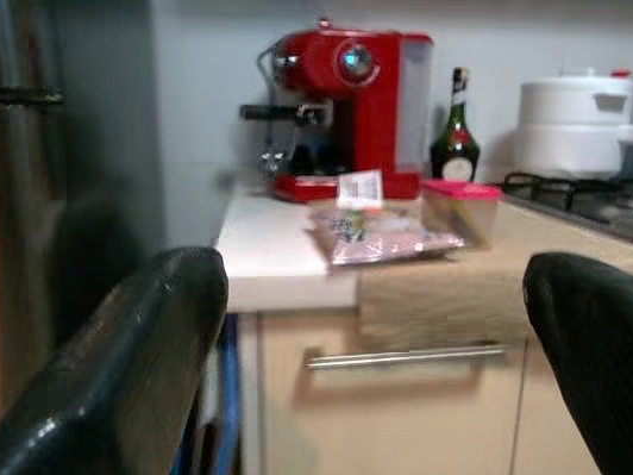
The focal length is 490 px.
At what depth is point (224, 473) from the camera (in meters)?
0.399

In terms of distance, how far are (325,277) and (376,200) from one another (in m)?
0.366

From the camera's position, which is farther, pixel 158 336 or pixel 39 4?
pixel 39 4

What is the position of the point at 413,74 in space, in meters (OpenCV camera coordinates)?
(0.156, -0.262, 0.765)

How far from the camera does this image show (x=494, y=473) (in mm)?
560

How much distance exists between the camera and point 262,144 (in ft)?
3.155

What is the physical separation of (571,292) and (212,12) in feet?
3.071

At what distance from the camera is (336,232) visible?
1.614 ft

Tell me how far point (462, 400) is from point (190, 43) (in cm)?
75.9

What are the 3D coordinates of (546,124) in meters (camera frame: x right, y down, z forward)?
(0.401, -0.196, 0.821)

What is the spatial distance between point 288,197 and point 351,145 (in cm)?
13.5

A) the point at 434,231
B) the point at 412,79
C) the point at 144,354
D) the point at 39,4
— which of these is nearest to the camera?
the point at 144,354

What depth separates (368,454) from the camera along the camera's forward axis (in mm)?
527

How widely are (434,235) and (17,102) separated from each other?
1.245 feet

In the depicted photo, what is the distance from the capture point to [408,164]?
800mm

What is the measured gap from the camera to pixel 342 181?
2.571 feet

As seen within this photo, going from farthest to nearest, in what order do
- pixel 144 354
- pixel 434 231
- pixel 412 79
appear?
pixel 412 79 → pixel 434 231 → pixel 144 354

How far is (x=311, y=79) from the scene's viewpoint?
2.441 feet

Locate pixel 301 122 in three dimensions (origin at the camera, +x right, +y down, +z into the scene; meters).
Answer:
(-0.023, -0.185, 0.775)

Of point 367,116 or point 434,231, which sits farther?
point 367,116

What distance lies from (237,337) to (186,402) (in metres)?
0.398

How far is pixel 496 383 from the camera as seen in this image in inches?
20.70

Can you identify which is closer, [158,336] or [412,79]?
[158,336]
